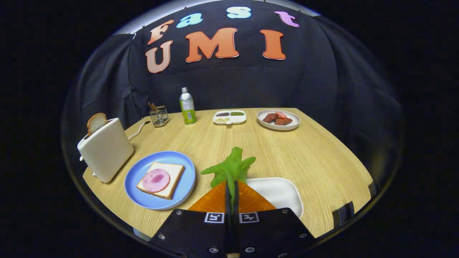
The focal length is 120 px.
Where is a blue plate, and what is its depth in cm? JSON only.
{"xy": [148, 201], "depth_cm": 15.7}
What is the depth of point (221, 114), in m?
0.633
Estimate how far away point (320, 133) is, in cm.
40.7
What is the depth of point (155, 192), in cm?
17.0
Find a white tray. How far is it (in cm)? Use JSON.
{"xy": [235, 119], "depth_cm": 54.6}
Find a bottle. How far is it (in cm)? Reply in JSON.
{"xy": [187, 104], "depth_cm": 50.7}
